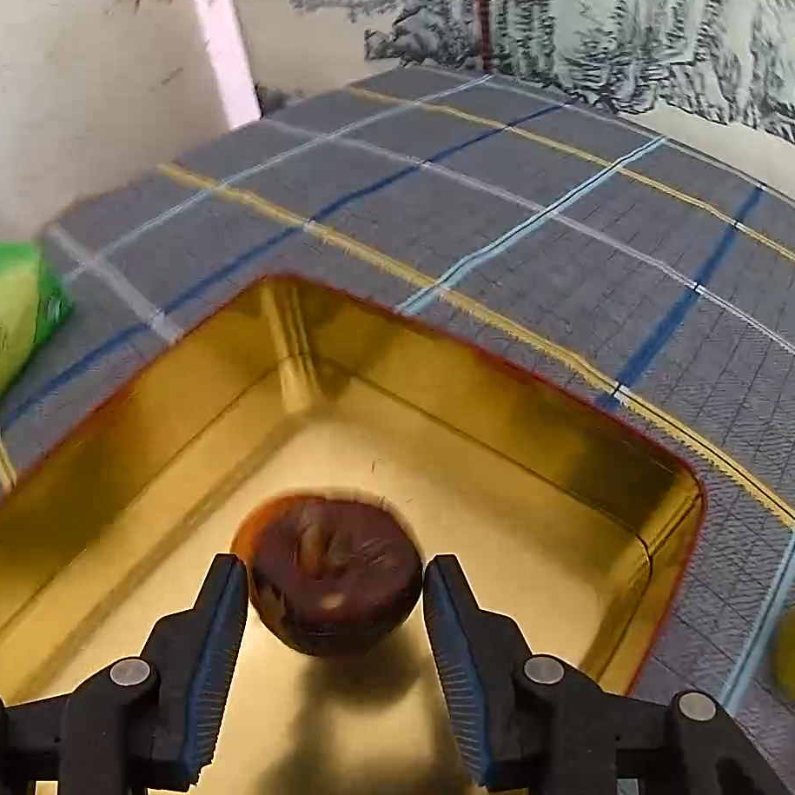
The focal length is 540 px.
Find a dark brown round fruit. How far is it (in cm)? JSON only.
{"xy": [334, 566], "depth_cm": 10.7}
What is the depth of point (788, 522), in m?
0.156
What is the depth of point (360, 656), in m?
0.160
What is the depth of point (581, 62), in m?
0.450
